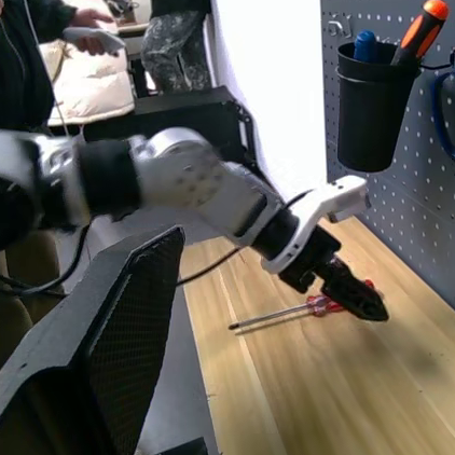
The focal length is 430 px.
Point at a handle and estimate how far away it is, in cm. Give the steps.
Position in the image: (422, 32)
Opposite edges: (409, 27), (432, 42)
Size in the image = √((432 − 409)² + (42 − 27)²) = 27 px
Real size ≈ 2.4 cm
Distance from the camera = focal length × real size / size in the image = 430 × 2.4 / 27 = 38.2 cm
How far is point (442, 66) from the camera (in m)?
0.40
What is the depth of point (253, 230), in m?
0.38
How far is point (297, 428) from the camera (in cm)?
37.1
